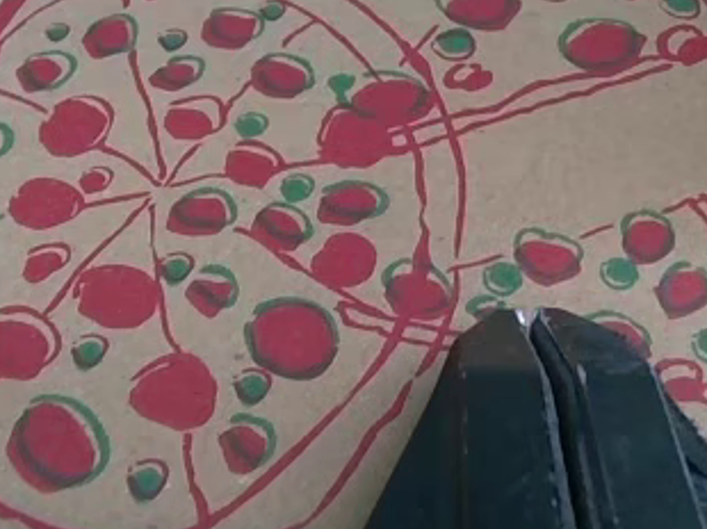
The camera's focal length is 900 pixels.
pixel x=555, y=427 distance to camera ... 2.7 in
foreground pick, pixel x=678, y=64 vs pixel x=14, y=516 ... Pixel x=14, y=516
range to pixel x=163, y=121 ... 4.7 in
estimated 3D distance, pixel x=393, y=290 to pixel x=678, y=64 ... 2.1 in
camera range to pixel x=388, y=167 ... 4.5 in
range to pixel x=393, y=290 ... 4.2 in
